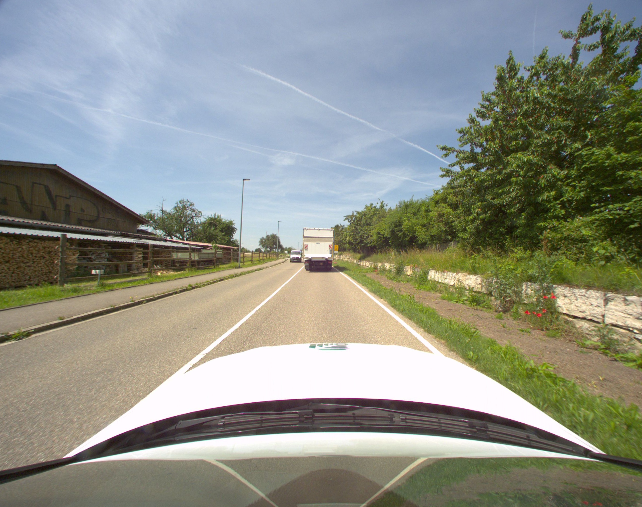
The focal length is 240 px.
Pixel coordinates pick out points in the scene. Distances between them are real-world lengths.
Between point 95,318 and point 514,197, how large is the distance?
12.2 metres

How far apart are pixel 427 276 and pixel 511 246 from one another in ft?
10.8

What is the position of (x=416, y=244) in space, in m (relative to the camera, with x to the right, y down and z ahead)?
(6.95, -0.54, 18.41)

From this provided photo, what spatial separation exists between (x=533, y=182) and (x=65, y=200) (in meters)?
26.0

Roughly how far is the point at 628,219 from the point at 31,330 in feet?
41.6

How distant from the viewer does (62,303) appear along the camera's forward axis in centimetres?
640

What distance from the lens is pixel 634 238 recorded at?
19.3 feet

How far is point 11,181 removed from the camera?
13692 mm

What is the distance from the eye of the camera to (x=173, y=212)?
112ft

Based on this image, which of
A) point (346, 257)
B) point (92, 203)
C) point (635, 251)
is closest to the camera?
point (635, 251)

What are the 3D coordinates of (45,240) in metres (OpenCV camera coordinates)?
(-12.21, -0.48, 10.46)

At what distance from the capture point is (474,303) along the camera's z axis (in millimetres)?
7000

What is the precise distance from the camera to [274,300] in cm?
800

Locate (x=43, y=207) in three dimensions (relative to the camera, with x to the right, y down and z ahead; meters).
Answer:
(-18.07, -2.85, 15.39)

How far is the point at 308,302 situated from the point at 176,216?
3442 cm

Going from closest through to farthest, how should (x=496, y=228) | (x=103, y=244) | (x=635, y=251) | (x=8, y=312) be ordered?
1. (x=8, y=312)
2. (x=635, y=251)
3. (x=496, y=228)
4. (x=103, y=244)

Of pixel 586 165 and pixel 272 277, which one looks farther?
pixel 272 277

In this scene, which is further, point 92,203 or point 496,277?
point 92,203

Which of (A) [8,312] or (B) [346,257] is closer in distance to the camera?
(A) [8,312]

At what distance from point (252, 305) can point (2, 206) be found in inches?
688

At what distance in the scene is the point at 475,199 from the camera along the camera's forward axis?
33.8ft

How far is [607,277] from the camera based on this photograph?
456 cm

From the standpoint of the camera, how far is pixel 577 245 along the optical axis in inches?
239
